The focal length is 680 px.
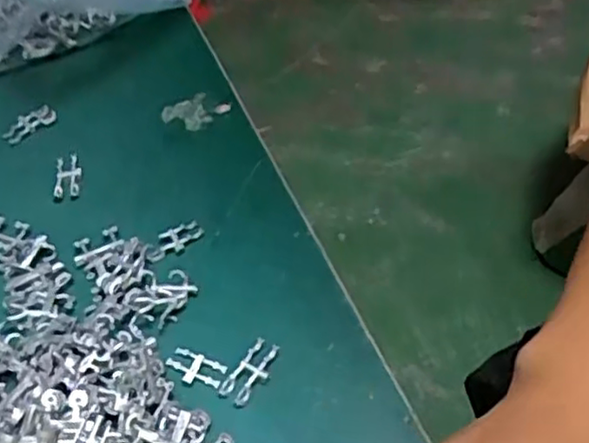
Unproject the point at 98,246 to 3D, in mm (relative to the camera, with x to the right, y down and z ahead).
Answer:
(-113, 15, 391)

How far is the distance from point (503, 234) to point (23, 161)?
0.931 metres

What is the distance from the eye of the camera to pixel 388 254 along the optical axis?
1216mm

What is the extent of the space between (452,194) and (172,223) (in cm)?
110.6

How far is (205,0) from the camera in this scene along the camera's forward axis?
69.42 inches

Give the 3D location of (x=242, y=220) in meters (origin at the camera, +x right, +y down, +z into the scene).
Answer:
(-0.031, -0.001, 0.403)

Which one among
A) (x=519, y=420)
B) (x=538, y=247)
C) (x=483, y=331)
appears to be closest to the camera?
(x=519, y=420)

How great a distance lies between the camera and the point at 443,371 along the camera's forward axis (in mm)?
1081

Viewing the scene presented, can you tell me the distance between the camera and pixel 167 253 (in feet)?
1.273

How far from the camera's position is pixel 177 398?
335 mm

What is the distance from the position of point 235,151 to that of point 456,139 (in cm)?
106.9

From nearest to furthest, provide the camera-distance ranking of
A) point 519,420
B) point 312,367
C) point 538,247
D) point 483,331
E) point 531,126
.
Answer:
point 519,420 < point 312,367 < point 483,331 < point 538,247 < point 531,126

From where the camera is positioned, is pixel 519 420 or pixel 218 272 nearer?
pixel 519 420

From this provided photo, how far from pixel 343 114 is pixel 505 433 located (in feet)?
4.220

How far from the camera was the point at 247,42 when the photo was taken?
1487 mm

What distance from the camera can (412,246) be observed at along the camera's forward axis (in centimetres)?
122.4

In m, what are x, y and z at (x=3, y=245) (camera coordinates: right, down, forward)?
(-0.168, 0.014, 0.392)

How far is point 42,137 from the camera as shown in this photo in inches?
17.72

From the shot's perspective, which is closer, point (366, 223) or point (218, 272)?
point (218, 272)

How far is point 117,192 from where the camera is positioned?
423mm

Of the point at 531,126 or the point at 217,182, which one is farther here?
the point at 531,126

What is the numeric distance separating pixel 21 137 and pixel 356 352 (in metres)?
0.265

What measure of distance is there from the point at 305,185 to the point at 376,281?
9.99 inches
